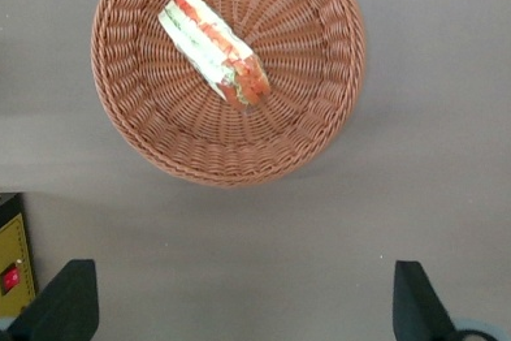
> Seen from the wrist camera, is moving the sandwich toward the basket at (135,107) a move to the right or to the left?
left
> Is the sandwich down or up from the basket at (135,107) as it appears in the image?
up
